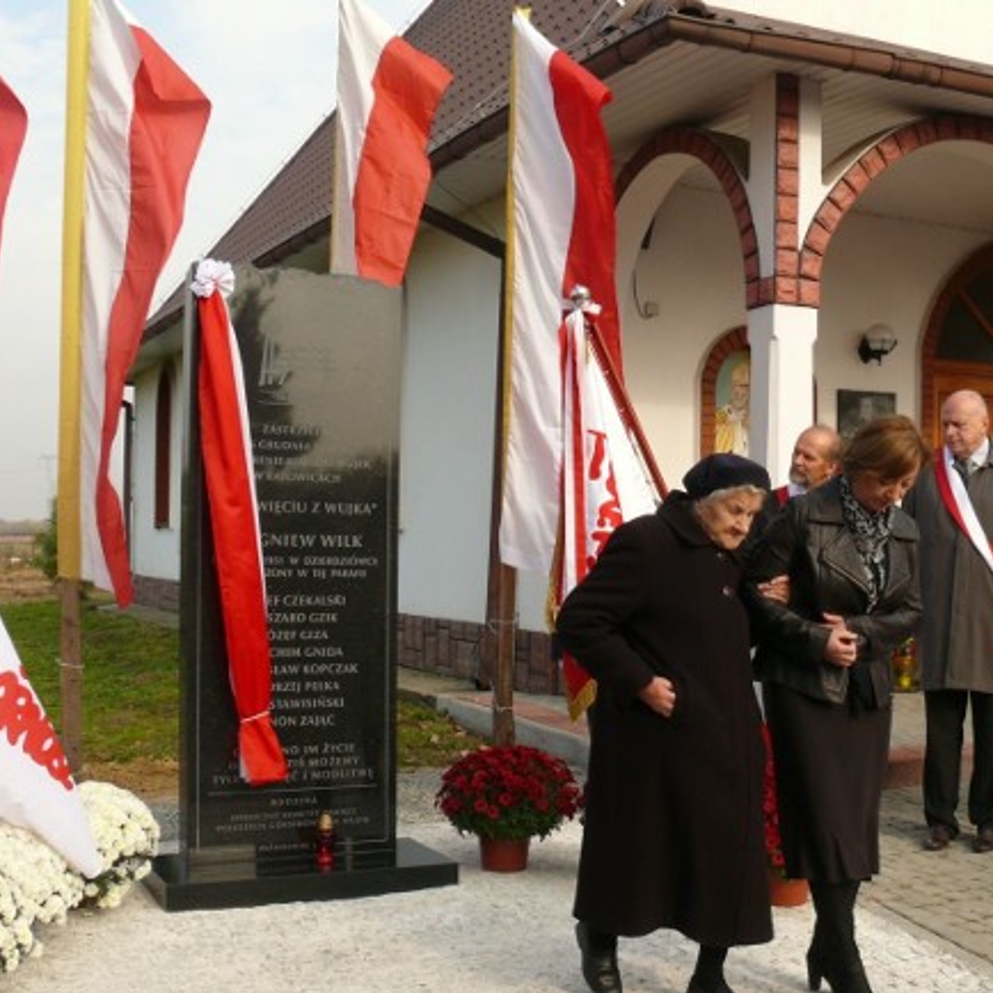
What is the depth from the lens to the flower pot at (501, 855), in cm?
597.3
